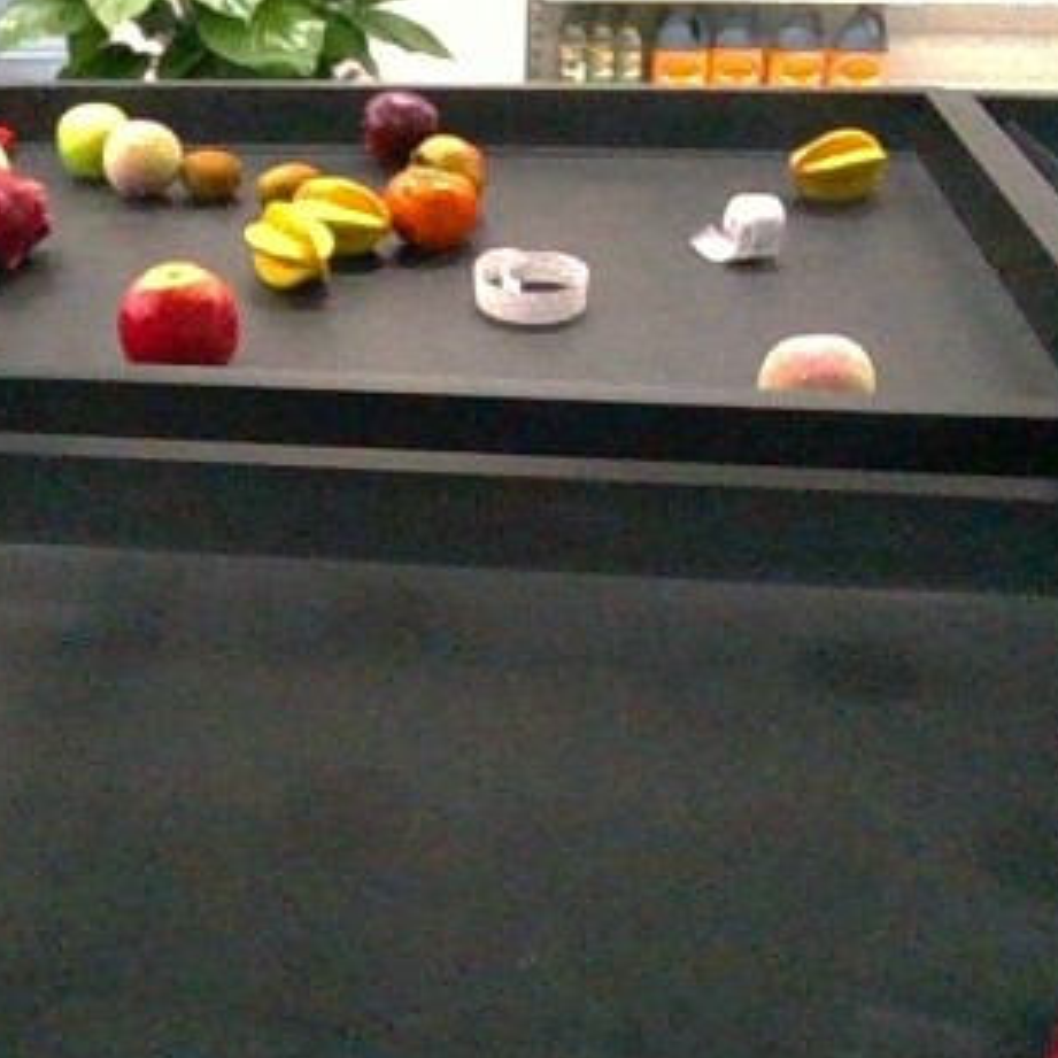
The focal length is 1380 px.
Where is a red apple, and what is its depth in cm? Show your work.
Position in the image: (177, 311)
Opposite edges: (122, 313), (236, 313)
Span in the image = 236 - 122 = 114 px
True span ≈ 8.7 cm
Distance = focal length · true span / span in the image = 1380 · 8.7 / 114 = 105.3 cm
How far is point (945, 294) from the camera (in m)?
1.181
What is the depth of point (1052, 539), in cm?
80.0
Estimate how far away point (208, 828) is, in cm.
67.0
